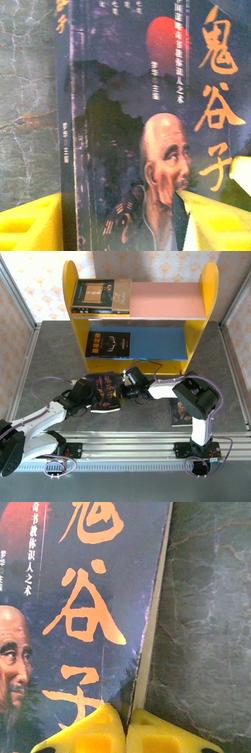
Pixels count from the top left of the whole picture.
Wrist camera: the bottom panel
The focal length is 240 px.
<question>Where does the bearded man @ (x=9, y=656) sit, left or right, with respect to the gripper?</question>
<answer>Left, no doubt.</answer>
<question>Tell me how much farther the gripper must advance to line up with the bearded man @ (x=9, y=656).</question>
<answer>Close to 3.1 cm.</answer>
